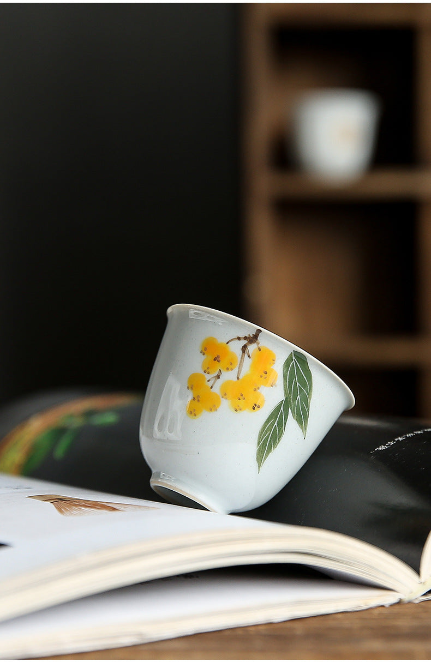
The spot at (81, 335) and the white ceramic teacup seen at (233, 411) sit about 0.735 m from each other.
Comparing how far the cup foot and the blurred white cup on shelf are from the camera, the nearer is the cup foot.
Seen from the camera, the teacup rim lies at a depth of 0.367 m.
Between the spot at (325, 168) and the white ceramic teacup seen at (233, 411), the lens is nearest to the white ceramic teacup seen at (233, 411).
Of the spot at (84, 443) and the spot at (81, 335), the camera is closer to the spot at (84, 443).
From the viewpoint of this photo, the spot at (309, 297) is 0.987 m away.
Going straight from the blurred white cup on shelf seen at (335, 132) to the cup foot seen at (180, 493) covers 0.557 m.
